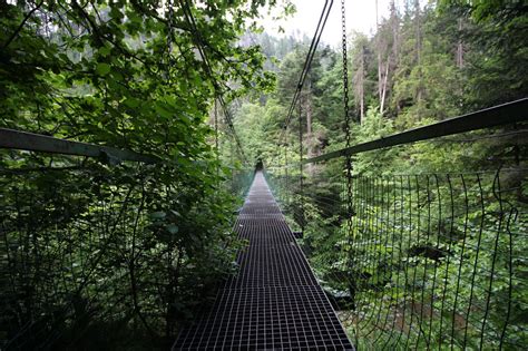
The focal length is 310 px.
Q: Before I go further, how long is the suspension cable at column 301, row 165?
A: 2.05 metres.
